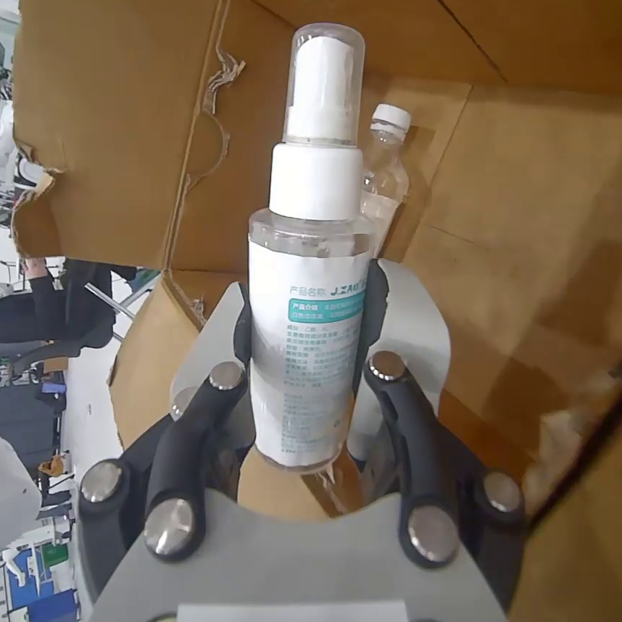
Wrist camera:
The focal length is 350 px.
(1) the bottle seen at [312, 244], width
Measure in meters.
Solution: 0.039 meters.
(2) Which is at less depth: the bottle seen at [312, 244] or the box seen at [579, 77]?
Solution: The bottle.
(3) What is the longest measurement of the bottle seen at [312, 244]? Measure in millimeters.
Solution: 143 millimeters.
